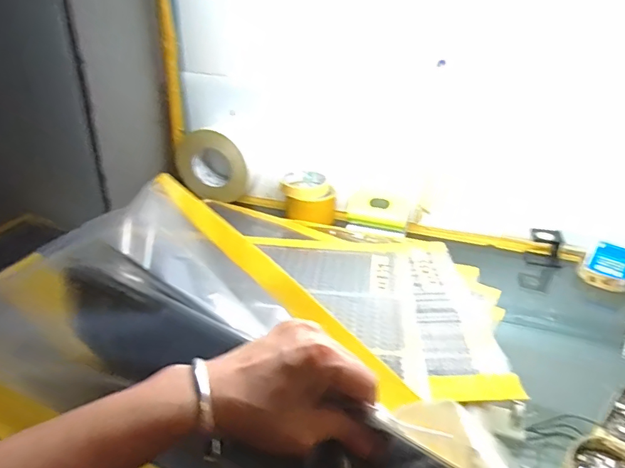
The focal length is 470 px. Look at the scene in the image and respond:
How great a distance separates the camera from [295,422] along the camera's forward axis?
10.92 inches

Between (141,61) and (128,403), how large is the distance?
101.7 centimetres

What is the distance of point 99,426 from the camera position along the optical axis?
263 millimetres

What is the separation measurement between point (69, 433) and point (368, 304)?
1.372 feet

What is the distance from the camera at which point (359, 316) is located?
599mm

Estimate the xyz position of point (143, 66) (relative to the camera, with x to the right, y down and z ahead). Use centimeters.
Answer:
(-39.5, -39.4, 111.5)

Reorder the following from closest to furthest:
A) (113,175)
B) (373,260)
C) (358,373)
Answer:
(358,373)
(373,260)
(113,175)

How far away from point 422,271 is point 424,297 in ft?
0.21

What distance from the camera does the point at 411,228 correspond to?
81.7 centimetres

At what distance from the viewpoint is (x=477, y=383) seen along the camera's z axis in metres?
0.50

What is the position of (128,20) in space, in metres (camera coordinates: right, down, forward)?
(-0.398, -0.463, 1.036)

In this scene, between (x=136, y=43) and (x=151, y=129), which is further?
(x=151, y=129)

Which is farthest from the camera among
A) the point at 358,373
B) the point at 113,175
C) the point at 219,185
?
the point at 113,175

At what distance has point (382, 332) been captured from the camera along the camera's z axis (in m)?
0.57

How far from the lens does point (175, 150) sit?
90.6 centimetres

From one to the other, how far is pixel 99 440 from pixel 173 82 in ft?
2.38

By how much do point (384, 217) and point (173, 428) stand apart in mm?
587

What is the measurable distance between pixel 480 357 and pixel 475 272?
0.19 metres

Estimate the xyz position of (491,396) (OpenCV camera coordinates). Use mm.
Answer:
(187, 170, 479)

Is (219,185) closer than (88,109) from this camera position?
Yes

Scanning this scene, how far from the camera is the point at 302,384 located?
0.27 m

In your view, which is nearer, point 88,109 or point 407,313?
point 407,313

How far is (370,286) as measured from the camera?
26.12 inches
